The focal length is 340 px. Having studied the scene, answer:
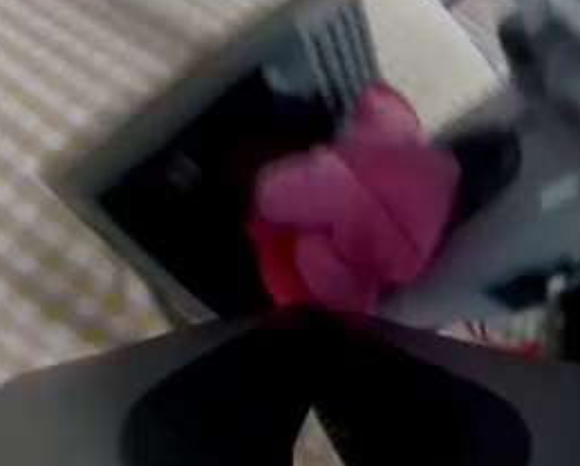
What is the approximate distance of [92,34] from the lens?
7.57 inches

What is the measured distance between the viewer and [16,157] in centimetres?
16.1

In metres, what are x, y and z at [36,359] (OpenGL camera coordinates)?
(-0.125, -0.070, -0.151)

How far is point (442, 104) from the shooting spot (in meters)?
0.300

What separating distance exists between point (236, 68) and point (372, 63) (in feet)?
0.269

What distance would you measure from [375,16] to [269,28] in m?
0.257

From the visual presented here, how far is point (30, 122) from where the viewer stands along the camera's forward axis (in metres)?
0.167

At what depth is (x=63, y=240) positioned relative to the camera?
16.6 cm

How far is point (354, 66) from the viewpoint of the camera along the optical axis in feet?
0.495

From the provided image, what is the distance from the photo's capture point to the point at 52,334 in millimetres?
157

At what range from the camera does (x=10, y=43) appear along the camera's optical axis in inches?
6.77

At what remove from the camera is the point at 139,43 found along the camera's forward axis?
20.2 centimetres

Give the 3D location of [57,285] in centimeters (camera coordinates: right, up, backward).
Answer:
(-12.1, -3.3, -16.3)

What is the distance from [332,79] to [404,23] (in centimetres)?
27.3

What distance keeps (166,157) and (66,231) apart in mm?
96

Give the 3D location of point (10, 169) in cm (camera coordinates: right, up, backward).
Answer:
(-15.8, 2.7, -15.8)
